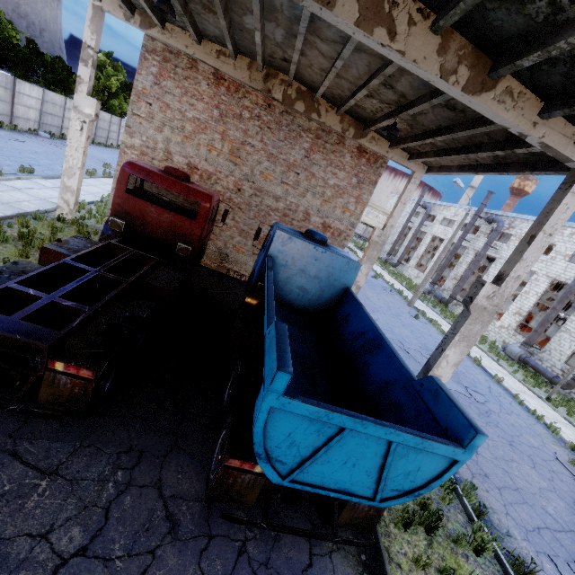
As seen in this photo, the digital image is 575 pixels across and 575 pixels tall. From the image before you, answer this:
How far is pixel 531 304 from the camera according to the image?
78.6 feet

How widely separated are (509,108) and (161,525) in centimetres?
893

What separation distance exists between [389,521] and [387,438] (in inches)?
146

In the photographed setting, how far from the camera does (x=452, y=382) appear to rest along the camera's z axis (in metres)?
13.5

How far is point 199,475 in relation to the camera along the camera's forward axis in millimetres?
5008

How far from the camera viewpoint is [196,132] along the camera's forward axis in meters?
11.8

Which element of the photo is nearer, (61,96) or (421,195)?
(61,96)

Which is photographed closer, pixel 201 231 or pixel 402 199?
pixel 201 231

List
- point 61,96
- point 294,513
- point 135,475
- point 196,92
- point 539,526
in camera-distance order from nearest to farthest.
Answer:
point 135,475, point 294,513, point 539,526, point 196,92, point 61,96

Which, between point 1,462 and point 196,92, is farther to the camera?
point 196,92

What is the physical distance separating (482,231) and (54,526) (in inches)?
1508

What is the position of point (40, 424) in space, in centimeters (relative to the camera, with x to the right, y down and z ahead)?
(-403, 224, 470)

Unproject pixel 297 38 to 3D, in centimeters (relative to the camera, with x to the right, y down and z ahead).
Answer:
(26, -620, 715)

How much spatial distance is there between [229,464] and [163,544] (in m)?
1.43

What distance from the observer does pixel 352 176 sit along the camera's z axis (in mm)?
12797

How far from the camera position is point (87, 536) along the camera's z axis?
12.3ft

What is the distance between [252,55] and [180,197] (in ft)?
19.7

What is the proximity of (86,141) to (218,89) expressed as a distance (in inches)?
216

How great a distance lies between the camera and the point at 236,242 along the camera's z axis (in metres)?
13.5

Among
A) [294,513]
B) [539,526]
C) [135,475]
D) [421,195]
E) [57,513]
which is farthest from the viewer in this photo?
[421,195]

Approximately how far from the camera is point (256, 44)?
8375mm

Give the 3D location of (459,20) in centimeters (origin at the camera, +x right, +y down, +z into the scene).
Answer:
(275, -427, 459)

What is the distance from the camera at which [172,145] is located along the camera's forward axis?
11898 millimetres
